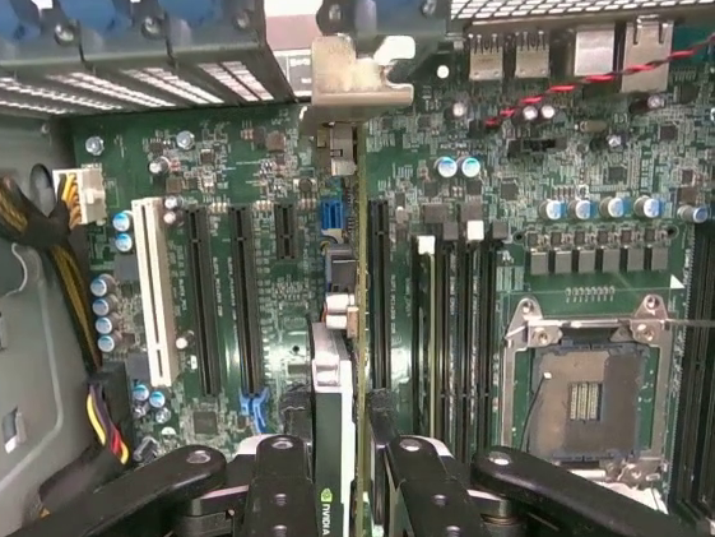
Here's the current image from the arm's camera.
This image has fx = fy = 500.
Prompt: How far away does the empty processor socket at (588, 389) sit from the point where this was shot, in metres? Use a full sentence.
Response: From the lens, the empty processor socket at (588, 389) is about 0.234 metres away.

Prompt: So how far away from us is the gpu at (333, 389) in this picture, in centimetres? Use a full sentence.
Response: The camera sees the gpu at (333, 389) at a depth of 13.9 centimetres.

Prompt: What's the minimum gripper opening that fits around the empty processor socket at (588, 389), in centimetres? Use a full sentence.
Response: A grasp on the empty processor socket at (588, 389) requires a jaw opening of about 4.7 centimetres.

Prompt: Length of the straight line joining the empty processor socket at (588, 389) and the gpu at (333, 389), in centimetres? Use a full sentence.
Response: The vector from the empty processor socket at (588, 389) to the gpu at (333, 389) has a length of 15.9 centimetres.

